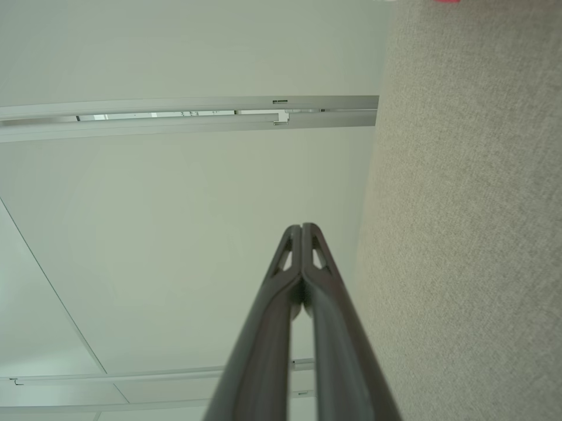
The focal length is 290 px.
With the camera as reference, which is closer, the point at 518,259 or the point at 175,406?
the point at 518,259

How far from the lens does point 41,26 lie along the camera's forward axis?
598mm

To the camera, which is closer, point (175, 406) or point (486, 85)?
point (486, 85)

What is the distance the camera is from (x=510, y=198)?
0.15m

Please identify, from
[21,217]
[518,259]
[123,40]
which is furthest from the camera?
[21,217]

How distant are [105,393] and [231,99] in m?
1.31

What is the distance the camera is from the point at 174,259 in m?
0.90

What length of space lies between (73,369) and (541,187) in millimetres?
1506

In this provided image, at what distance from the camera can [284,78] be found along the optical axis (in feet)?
2.16

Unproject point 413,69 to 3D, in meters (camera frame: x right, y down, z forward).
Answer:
(0.120, -0.128, 0.255)

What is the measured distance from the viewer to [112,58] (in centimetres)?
63.2

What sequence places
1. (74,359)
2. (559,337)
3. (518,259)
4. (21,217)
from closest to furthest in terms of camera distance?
1. (559,337)
2. (518,259)
3. (21,217)
4. (74,359)

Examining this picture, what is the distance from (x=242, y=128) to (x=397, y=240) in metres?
0.52

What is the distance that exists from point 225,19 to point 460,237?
627mm

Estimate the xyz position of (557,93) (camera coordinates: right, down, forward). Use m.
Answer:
(0.122, -0.052, 0.118)

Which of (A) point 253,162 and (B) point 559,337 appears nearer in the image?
(B) point 559,337

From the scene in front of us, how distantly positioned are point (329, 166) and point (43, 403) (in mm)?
1586

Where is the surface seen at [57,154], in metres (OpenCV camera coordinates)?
(-0.552, -0.138, 0.723)

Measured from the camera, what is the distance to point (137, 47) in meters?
0.62

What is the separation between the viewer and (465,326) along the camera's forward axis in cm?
18.7

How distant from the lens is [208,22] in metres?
0.60

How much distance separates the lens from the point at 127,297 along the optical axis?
3.146 ft

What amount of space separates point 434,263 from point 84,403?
1.63 m
